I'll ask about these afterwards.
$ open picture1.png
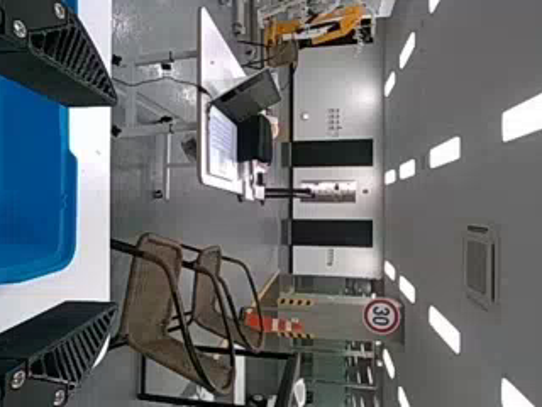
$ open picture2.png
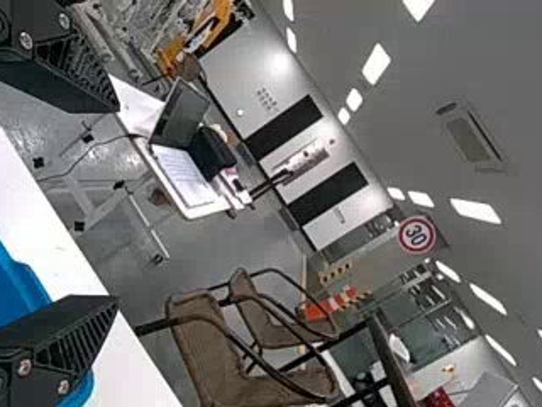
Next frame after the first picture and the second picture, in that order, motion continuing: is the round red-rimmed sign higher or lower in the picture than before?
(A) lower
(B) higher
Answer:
(B)
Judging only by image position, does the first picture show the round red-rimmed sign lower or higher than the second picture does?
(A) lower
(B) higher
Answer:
(A)
